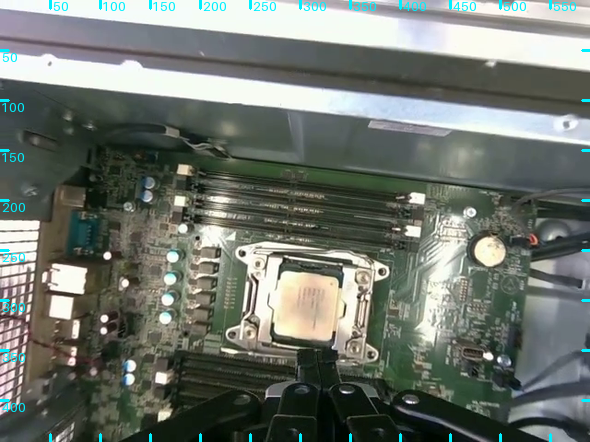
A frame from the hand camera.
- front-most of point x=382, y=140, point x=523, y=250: point x=382, y=140
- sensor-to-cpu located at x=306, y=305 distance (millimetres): 237
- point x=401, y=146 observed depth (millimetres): 171
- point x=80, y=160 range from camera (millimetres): 202
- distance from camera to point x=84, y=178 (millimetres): 244
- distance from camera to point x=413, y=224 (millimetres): 227
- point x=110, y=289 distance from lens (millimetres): 251
